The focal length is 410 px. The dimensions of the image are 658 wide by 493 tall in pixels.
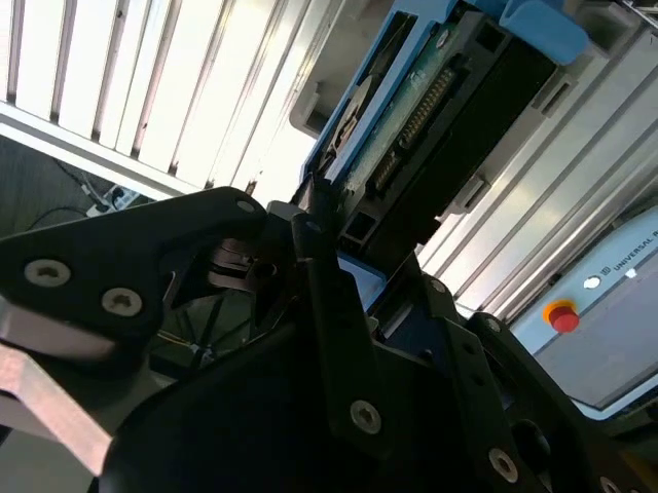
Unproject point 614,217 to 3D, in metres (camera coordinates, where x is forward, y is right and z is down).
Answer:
(0.440, 0.313, -0.030)

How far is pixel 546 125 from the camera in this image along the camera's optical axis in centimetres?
39.0

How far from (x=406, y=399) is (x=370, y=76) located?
0.134 m

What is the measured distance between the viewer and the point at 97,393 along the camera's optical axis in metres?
0.063

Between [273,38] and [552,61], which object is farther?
[273,38]

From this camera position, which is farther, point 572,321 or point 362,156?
point 572,321

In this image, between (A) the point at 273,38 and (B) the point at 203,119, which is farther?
(B) the point at 203,119

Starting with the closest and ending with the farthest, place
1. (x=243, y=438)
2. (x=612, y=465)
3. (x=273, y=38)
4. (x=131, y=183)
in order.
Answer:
(x=243, y=438) → (x=612, y=465) → (x=273, y=38) → (x=131, y=183)

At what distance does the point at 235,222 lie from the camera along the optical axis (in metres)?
0.103

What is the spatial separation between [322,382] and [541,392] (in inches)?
2.50

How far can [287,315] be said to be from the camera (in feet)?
0.317

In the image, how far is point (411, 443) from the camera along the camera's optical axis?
0.072 m

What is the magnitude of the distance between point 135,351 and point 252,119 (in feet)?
1.185

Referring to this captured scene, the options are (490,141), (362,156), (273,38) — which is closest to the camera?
(490,141)

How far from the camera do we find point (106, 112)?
1.296 ft

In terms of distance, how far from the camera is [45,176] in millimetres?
1338

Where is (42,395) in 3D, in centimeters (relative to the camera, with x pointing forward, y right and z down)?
(6.3, -4.5, 2.4)

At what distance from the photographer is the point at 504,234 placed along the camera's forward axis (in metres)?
0.456

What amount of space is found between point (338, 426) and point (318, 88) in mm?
351

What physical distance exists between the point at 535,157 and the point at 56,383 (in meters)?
0.440

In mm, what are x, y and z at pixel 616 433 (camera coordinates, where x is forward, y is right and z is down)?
(1925, 1381, 905)

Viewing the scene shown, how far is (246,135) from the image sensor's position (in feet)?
1.327

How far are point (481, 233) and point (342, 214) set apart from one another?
0.366 m
